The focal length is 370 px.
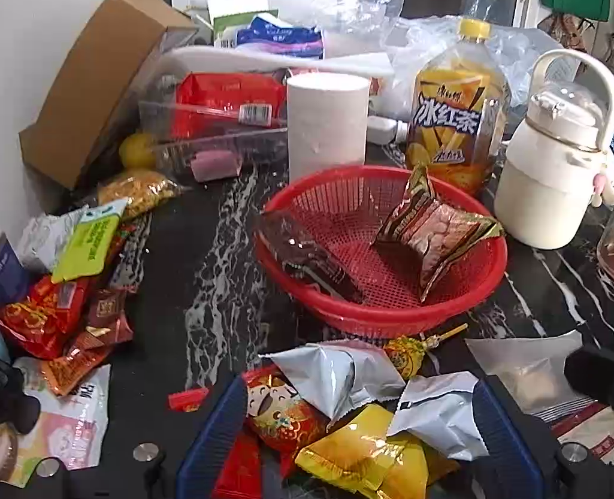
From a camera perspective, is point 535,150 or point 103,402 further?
point 535,150

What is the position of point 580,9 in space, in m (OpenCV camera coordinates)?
(1.333, -1.308, 1.201)

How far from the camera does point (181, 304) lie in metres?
0.280

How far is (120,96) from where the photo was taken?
1.144 ft

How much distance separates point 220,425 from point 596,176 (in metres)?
0.341

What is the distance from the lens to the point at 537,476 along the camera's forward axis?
0.182ft

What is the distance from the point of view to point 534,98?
254 millimetres

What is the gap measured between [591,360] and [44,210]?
0.563 m

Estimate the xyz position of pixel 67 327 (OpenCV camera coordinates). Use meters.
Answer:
(-0.193, 0.056, 0.243)

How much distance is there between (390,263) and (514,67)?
536 mm

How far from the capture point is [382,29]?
584mm

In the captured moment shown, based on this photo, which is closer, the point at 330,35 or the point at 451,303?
the point at 451,303

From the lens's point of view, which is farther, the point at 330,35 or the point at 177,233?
the point at 330,35

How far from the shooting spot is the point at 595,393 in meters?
0.085

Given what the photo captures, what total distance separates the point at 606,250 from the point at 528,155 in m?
0.136

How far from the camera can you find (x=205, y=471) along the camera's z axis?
0.074 meters

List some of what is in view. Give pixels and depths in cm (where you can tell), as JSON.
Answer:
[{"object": "red basket", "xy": [387, 307]}, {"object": "yellow packet", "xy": [375, 469], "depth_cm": 14.8}, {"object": "red packet", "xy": [280, 409], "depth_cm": 17.5}]

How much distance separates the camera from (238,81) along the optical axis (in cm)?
43.5
